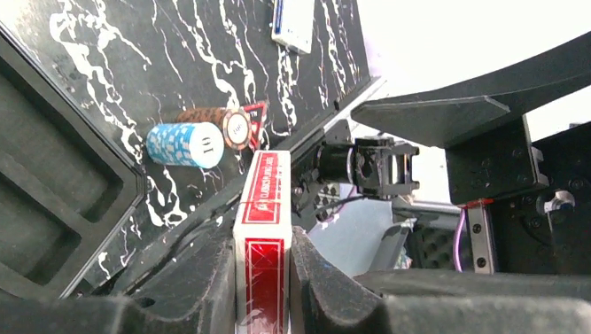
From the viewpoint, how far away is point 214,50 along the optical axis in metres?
0.427

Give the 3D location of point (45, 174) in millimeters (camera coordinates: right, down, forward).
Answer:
(-177, 5, 258)

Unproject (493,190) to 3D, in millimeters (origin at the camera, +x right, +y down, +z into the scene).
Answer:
(111, 14, 223)

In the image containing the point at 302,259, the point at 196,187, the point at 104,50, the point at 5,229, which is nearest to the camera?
the point at 302,259

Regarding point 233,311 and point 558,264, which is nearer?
point 233,311

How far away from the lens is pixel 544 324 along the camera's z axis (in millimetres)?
33

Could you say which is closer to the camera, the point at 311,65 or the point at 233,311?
the point at 233,311

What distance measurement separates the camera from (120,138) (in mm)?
337

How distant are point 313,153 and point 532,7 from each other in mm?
408

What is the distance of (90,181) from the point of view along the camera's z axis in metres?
0.284

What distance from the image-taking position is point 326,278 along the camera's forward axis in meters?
0.088

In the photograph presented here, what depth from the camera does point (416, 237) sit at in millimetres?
847

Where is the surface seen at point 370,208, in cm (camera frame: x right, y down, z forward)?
(15.1, 8.5, 78.7)

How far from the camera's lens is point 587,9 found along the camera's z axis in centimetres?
59.6

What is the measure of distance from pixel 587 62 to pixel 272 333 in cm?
18.6

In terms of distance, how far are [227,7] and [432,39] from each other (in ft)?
1.413

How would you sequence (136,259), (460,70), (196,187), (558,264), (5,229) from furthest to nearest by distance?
1. (460,70)
2. (196,187)
3. (136,259)
4. (5,229)
5. (558,264)

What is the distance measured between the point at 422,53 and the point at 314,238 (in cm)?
40.6

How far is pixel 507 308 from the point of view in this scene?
34mm

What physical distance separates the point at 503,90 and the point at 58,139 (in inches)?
11.14

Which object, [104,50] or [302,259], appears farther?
[104,50]

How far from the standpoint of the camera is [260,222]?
12.0 centimetres

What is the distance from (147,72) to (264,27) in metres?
0.191
